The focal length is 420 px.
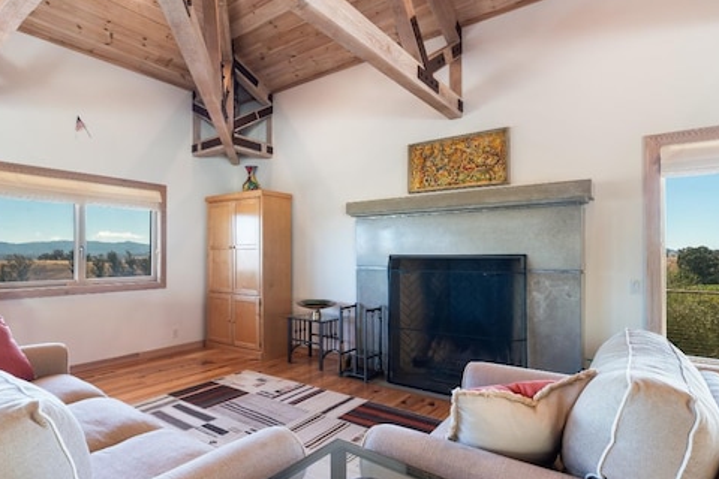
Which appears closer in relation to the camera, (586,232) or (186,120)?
(586,232)

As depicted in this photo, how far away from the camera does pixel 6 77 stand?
3.36 m

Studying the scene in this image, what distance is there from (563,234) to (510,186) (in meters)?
0.56

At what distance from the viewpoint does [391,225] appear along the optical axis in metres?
4.03

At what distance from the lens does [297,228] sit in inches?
192

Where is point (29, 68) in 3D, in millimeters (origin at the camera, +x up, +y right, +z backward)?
(1560, -3007, -3499)

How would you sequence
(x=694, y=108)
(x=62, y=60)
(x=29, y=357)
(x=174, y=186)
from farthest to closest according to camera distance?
(x=174, y=186)
(x=62, y=60)
(x=694, y=108)
(x=29, y=357)

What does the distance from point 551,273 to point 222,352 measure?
3477 millimetres

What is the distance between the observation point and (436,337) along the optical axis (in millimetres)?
3825

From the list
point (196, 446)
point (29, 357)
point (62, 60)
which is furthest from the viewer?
point (62, 60)

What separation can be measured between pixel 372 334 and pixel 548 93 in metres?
2.59

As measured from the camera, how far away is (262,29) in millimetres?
4200

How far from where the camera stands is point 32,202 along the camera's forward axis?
3590mm

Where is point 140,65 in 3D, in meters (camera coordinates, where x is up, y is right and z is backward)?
(1.87, -2.36, -4.26)

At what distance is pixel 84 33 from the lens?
367 centimetres

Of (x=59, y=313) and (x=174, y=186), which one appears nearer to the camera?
(x=59, y=313)

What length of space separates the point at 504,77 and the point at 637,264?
183 cm

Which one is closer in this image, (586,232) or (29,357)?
(29,357)

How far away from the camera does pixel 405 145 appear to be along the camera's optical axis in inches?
166

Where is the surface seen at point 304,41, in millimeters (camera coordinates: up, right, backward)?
(2041, -586, -4289)

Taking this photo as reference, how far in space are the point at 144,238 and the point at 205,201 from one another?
0.87 metres

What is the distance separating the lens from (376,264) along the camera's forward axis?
4.11m

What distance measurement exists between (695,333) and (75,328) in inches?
206
